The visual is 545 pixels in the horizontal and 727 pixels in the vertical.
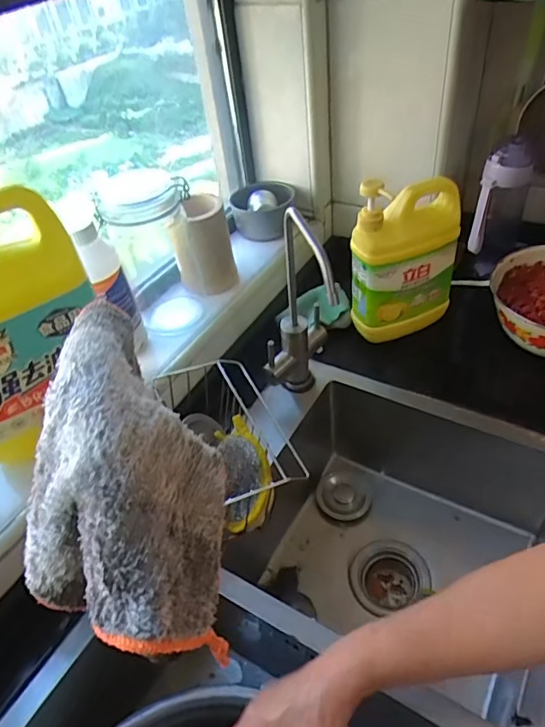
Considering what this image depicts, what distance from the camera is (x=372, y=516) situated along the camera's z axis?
768mm

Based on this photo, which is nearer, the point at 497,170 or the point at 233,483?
the point at 233,483

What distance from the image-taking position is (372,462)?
0.810 m

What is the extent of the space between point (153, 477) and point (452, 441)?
1.721 feet

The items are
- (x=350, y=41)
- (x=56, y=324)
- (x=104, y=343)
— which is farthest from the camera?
(x=350, y=41)

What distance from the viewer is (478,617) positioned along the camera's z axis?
0.381 m

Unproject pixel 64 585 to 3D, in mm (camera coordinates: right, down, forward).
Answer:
(-117, 125, 288)

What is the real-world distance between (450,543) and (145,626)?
2.062 feet

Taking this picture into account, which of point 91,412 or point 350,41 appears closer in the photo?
point 91,412

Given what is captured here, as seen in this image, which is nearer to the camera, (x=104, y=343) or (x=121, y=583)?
(x=121, y=583)

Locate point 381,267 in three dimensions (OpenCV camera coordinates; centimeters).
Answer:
(14.2, -12.5, 66.5)

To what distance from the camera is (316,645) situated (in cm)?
49.3

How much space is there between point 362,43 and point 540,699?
90.4 centimetres

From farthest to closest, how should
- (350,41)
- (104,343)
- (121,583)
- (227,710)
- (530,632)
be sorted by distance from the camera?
(350,41) → (227,710) → (530,632) → (104,343) → (121,583)

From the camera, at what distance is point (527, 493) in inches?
27.44

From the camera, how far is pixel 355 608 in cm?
73.3

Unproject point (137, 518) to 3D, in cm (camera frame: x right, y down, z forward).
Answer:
(-6.5, 7.4, 24.5)

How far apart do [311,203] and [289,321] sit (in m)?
0.308

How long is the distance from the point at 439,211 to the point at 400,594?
0.539 metres

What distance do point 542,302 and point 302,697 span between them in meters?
0.564

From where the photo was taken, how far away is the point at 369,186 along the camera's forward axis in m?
0.615

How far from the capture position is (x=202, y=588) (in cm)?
27.7

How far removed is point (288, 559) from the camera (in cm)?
74.7
